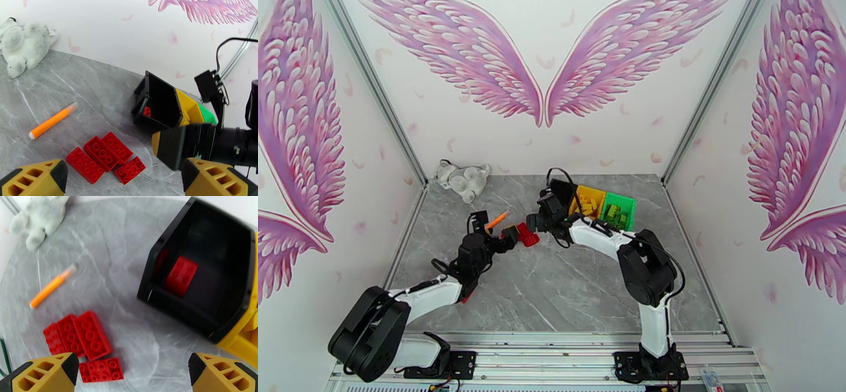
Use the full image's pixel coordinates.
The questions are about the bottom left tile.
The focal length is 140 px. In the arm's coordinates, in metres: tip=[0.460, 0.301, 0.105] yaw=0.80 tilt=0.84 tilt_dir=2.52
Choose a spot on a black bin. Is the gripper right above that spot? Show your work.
Black bin: pixel (152, 270)
Going straight down, the gripper lands at: (144, 353)
Offset right in the picture ≈ 0.015 m
Offset up in the picture ≈ 0.087 m
Picture right, in the arm's axes = (cos(yaw), sin(yaw)) = (cos(0.80), sin(0.80)) = (0.697, 0.717)
Picture up, in the arm's axes = (-sin(yaw), cos(yaw)) = (-0.717, 0.697)
Move = offset right × picture right + offset up × picture up = 0.015 × (0.697, 0.717) + 0.087 × (-0.717, 0.697) = (-0.052, 0.071) m
Goal = tip + move = (0.460, 0.301) + (-0.052, 0.071) = (0.408, 0.372) m
Length of the move = √((-0.052)² + 0.071²) = 0.088 m
Lined up (within 0.02 m)? 0.088 ≥ 0.02, so no
